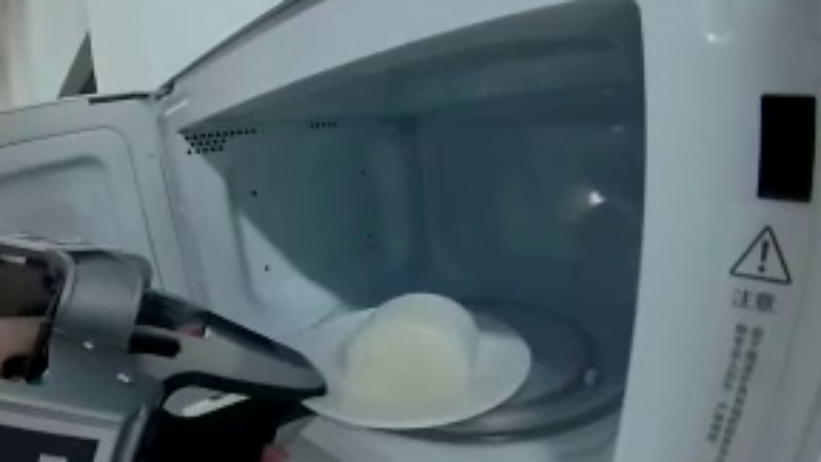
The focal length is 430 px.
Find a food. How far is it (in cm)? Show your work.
Position in the image: (411, 355)
Endpoints: (346, 350), (474, 350)
Apparent size = 474 - 346 = 128 px
Real size ≈ 7.3 cm
Distance = focal length * real size / apparent size = 430 * 7.3 / 128 = 24.5 cm
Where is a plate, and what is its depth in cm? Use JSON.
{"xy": [505, 360], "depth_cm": 23.8}
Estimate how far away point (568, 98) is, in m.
0.322
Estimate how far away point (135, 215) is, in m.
0.267
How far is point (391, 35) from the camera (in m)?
0.127
